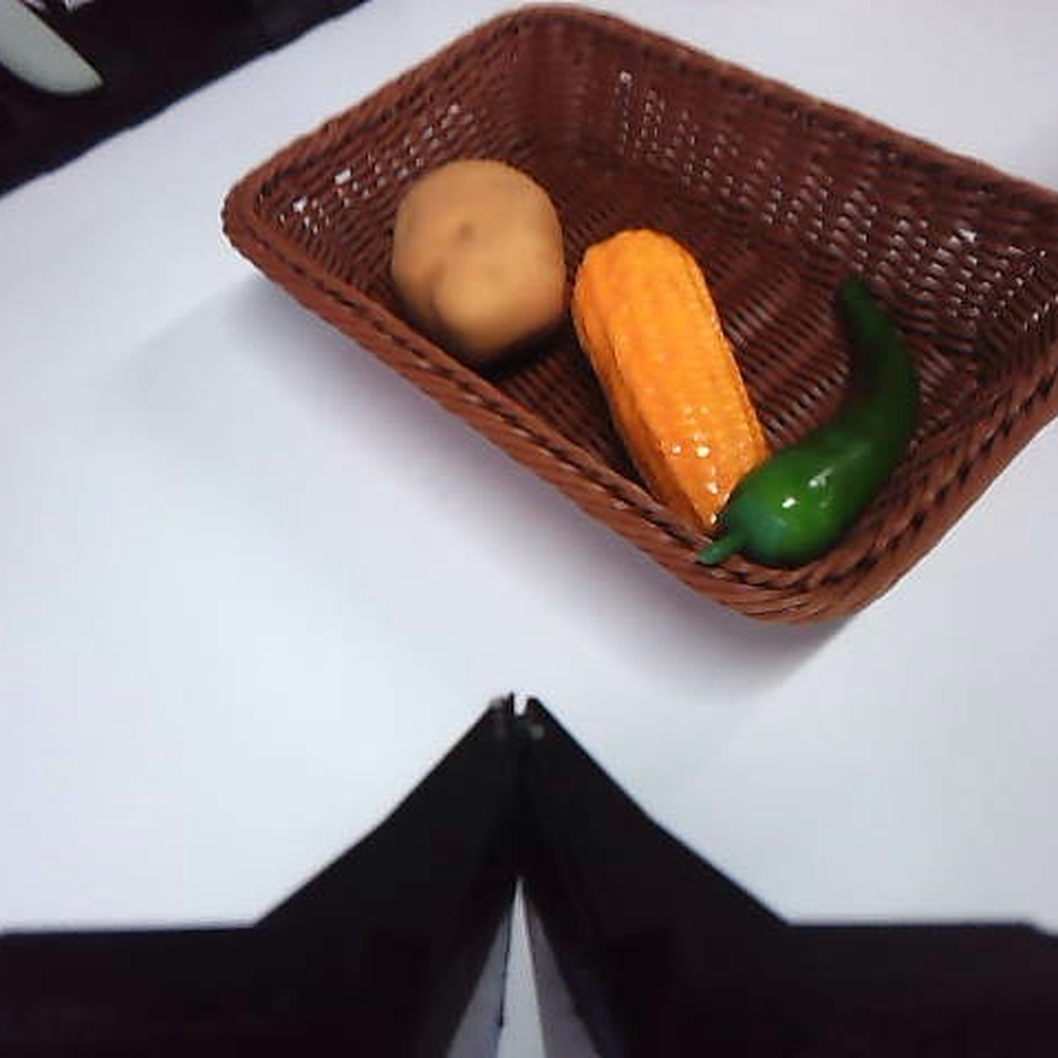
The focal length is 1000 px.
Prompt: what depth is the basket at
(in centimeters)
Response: about 35.7 cm

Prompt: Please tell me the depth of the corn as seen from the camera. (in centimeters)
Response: about 33.2 cm

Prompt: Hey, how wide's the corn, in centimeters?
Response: about 4.4 cm

